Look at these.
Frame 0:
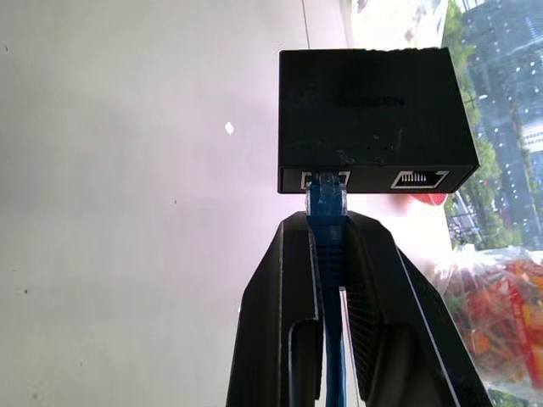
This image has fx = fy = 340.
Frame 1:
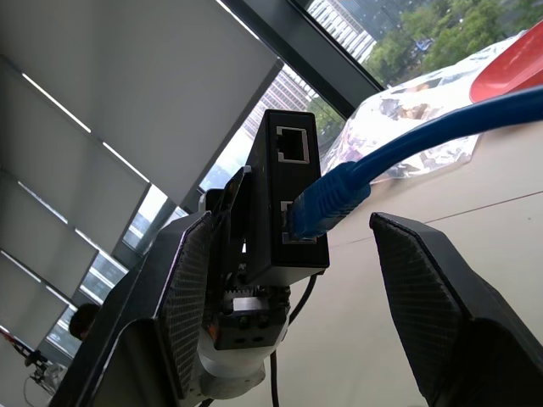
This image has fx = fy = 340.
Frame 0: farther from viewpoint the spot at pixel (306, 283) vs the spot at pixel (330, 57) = spot at pixel (330, 57)
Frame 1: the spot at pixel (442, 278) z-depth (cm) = 7
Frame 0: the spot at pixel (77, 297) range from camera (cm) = 11
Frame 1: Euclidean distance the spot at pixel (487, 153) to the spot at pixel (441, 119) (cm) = 37
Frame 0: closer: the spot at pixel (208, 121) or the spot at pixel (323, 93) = spot at pixel (323, 93)
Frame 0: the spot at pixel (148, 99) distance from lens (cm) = 16
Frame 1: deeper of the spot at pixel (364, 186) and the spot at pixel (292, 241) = spot at pixel (292, 241)
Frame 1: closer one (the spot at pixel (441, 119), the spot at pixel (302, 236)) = spot at pixel (441, 119)
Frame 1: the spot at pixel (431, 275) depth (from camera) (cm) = 7
